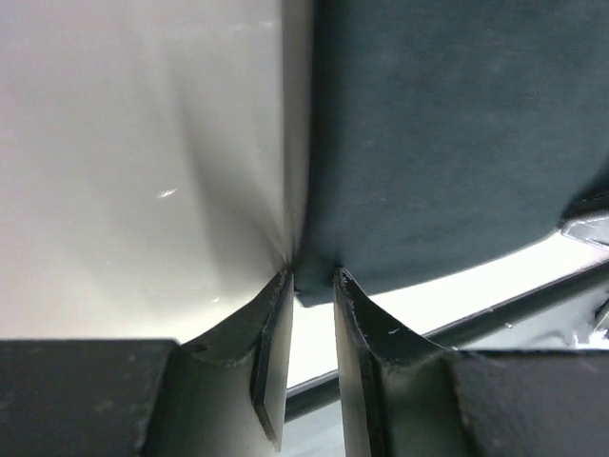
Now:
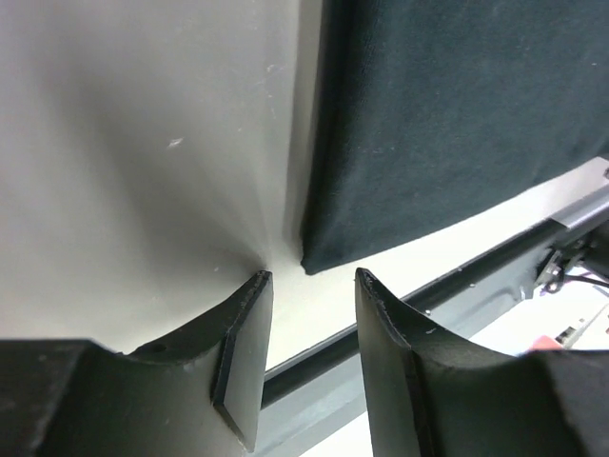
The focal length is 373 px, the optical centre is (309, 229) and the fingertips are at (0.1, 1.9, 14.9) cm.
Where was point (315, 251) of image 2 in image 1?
[308, 283]
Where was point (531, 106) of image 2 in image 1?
[557, 153]
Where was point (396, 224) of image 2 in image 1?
[397, 266]
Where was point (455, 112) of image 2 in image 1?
[458, 164]
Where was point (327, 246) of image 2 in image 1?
[319, 280]
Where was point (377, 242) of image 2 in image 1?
[375, 283]
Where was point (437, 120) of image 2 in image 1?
[436, 172]
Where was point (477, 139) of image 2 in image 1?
[490, 188]
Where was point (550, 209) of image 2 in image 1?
[603, 253]
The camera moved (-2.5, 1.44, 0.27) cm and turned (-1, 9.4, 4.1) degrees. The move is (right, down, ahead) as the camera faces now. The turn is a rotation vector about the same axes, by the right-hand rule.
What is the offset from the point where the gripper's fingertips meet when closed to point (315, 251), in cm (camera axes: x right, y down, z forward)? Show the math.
Same point in image 1: (308, 283)
Lens distortion: small
Corrected for the turn = (308, 283) rotated by (1, -9.4, -4.1) degrees = (250, 279)
Shift in x = 250 - 315 = -65 px
Pixels from centre = 250 - 309 = -59 px
Depth = (focal length * move right - pixels from centre * move ahead) / shift = (373 * (-2.5) - (-59) * 0.27) / (-65) = (-932.5 - (-15.93)) / (-65) = -916.57 / (-65) = 14.1 cm
Right of the camera = (x - centre x) * depth / focal length = (315 - 309) * 14.1 / 373 = 0.2 cm
Down from the camera = (y - centre y) * depth / focal length = (251 - 229) * 14.1 / 373 = 0.8 cm
Offset = (right, down, depth) - fingertips = (0.2, 0.8, 14.1) - (0.1, 1.9, 14.9) = (0.1, -1.1, -0.8) cm
Is that point where the fingertips would close? maybe
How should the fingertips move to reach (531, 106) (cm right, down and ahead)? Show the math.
Same point in image 1: (557, 153)
Lens distortion: small
Corrected for the turn = (557, 153) rotated by (1, -9.4, -4.1) degrees = (472, 139)
Shift in x = 472 - 531 = -59 px
Pixels from centre = 472 - 309 = 163 px
Depth = (focal length * move right - pixels from centre * move ahead) / shift = (373 * (-2.5) - 163 * 0.27) / (-59) = (-932.5 - 44.01) / (-59) = -976.51 / (-59) = 16.6 cm
Right of the camera ~ 10.1 cm
Down from the camera ~ -5.5 cm
Offset = (right, down, depth) - fingertips = (10.1, -5.5, 16.6) - (0.1, 1.9, 14.9) = (10.0, -7.4, 1.7) cm
Is that point where the fingertips would close? no
